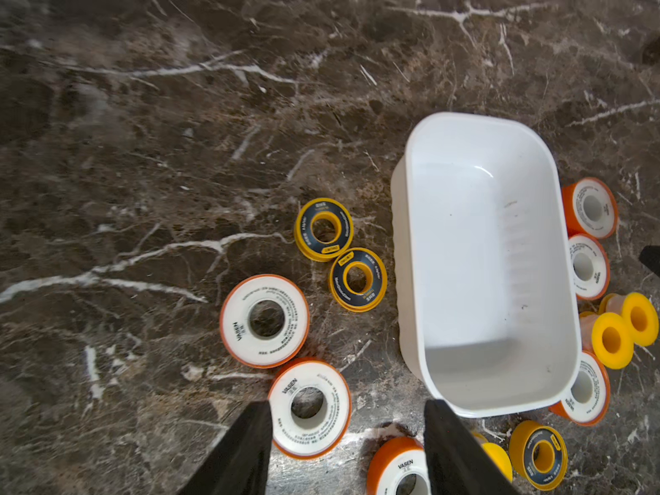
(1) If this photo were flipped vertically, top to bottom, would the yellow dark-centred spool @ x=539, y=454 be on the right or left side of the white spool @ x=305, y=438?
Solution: right
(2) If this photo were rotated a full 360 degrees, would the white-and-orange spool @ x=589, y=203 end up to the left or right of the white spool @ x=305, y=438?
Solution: right
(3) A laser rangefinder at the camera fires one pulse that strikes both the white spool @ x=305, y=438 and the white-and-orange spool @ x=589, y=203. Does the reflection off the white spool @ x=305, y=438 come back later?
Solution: no
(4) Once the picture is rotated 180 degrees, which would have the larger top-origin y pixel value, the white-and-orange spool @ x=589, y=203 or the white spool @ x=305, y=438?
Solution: the white-and-orange spool
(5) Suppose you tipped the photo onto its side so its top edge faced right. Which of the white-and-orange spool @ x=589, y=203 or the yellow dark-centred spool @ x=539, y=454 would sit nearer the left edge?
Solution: the yellow dark-centred spool
